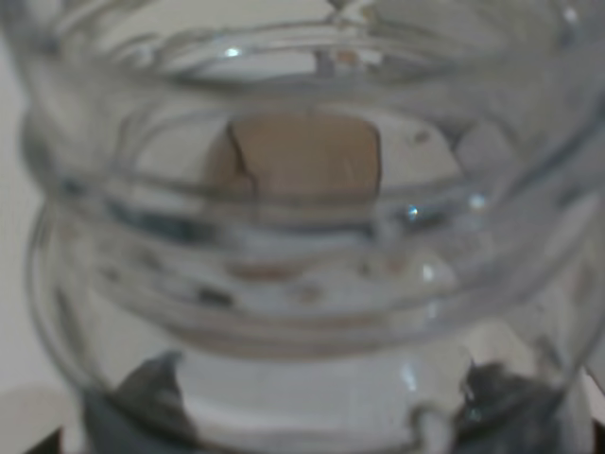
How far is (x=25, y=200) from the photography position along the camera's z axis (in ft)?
0.838

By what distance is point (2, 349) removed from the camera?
0.790 feet

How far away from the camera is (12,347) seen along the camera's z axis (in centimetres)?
24.1

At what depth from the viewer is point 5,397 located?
0.768 ft

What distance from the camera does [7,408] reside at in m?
0.233

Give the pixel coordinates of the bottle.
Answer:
[302, 218]

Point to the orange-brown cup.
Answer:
[298, 156]
